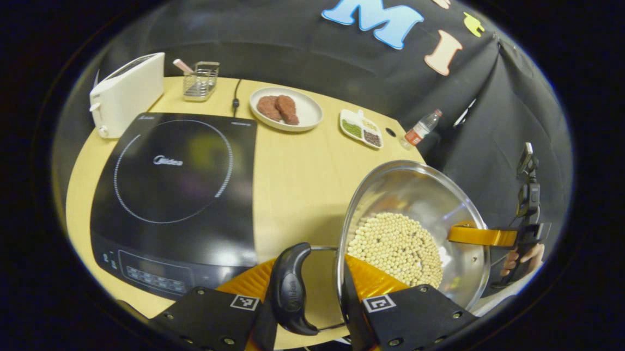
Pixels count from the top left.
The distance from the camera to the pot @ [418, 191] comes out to twenty-three centimetres.
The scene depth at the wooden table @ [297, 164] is thirty-one centimetres.
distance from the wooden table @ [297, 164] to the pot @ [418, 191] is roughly twenty-one centimetres
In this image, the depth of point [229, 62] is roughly thirty-one centimetres.
